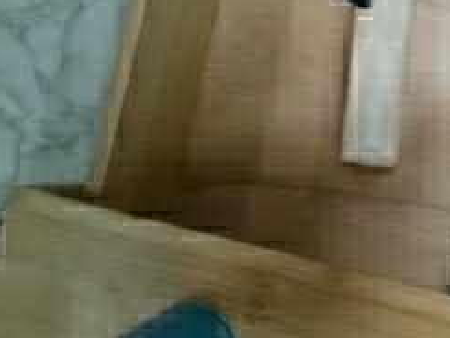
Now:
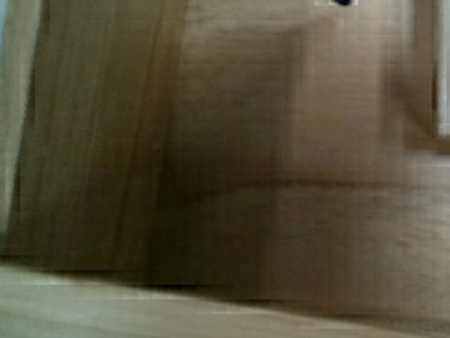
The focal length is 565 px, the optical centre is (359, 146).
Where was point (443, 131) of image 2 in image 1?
[344, 158]
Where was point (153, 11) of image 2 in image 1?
[183, 76]
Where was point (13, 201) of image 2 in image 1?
[105, 178]
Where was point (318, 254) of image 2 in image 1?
[272, 228]
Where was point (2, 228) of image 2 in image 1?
[99, 191]
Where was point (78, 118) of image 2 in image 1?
[138, 138]
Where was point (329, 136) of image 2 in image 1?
[285, 156]
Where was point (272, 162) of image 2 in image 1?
[249, 169]
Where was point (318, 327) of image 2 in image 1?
[242, 246]
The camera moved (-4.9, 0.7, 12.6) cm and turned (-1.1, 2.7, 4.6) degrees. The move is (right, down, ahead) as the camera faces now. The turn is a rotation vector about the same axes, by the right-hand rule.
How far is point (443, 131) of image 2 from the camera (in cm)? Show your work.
In image 1: (344, 158)
Lens distortion: small
Without the rotation = (344, 158) rotated by (1.1, -2.7, -4.6) degrees = (318, 149)
Shift in x = 318 - 443 = -125 px
Pixels from centre = 318 - 359 = -41 px
Depth = (focal length * move right - pixels from centre * move ahead) / shift = (565 * (-4.9) - (-41) * 12.6) / (-125) = (-2768.5 - (-516.6)) / (-125) = -2251.9 / (-125) = 18.0 cm
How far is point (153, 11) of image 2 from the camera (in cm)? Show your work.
In image 1: (183, 76)
Lens distortion: small
Without the rotation = (183, 76) rotated by (1.1, -2.7, -4.6) degrees = (147, 79)
Shift in y = 79 - 11 = 68 px
Pixels from centre = 79 - 146 = -67 px
Depth = (focal length * move down - pixels from centre * move ahead) / shift = (565 * 0.7 - (-67) * 12.6) / 68 = (395.5 - (-844.2)) / 68 = 1239.7 / 68 = 18.2 cm
